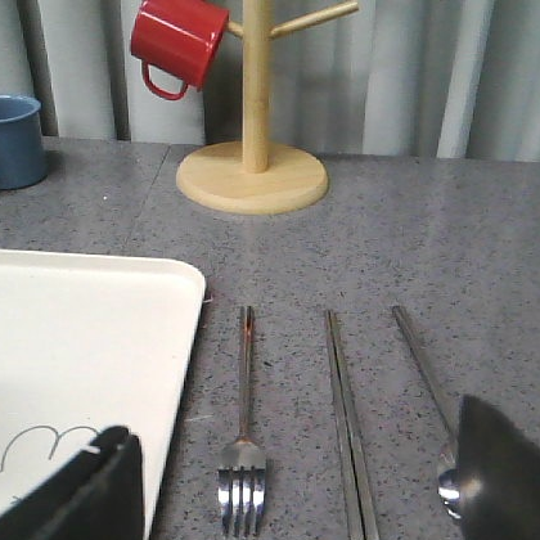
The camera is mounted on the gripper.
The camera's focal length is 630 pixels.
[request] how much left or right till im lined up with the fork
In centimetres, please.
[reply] Left by 3.1 centimetres
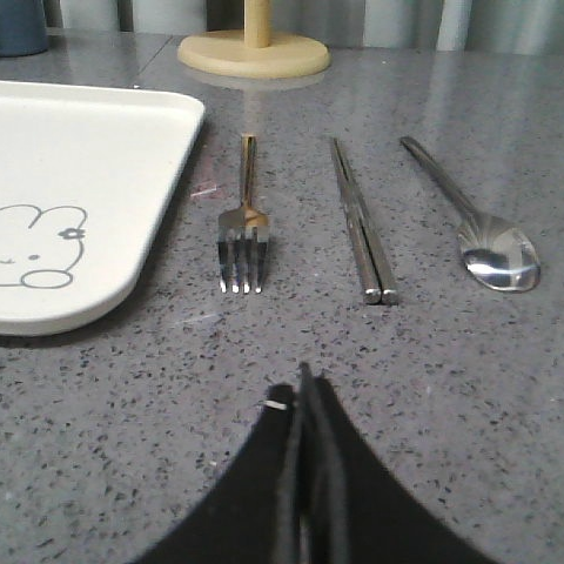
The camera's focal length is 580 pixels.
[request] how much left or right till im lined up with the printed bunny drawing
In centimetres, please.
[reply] Left by 12.6 centimetres
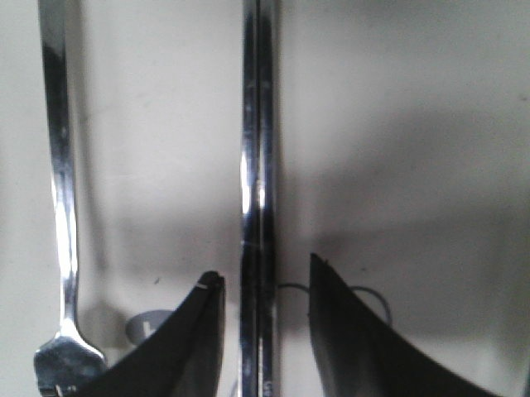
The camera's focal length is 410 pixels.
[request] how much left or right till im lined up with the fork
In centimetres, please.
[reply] Left by 6.3 centimetres
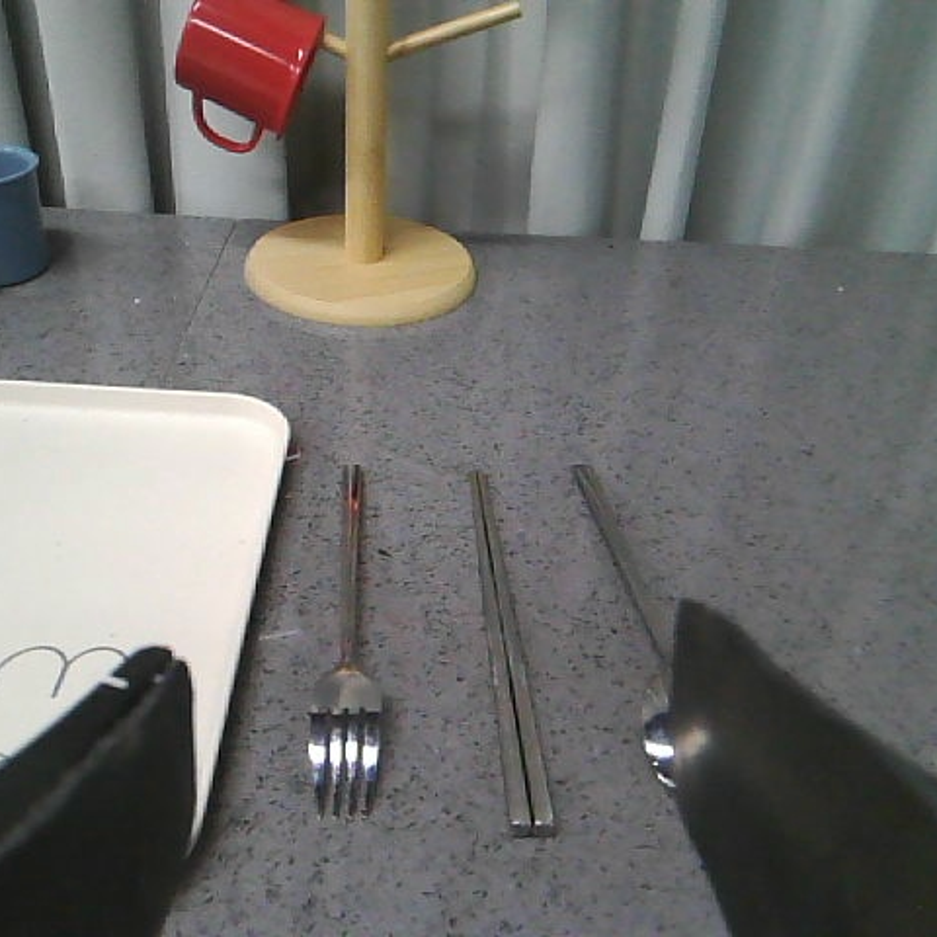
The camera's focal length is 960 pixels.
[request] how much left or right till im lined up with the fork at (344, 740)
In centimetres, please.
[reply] Left by 2.9 centimetres
